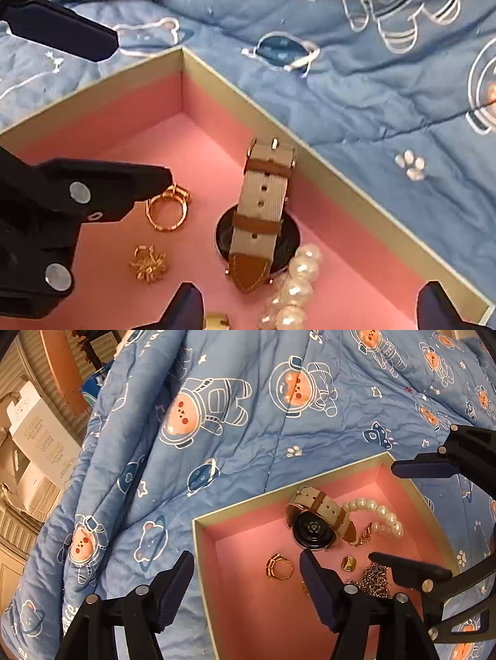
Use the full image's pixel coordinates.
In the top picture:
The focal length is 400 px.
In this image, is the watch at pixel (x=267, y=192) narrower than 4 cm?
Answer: yes
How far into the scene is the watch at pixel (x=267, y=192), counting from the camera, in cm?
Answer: 14.6 cm
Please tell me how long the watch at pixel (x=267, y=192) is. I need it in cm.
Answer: 6.1 cm
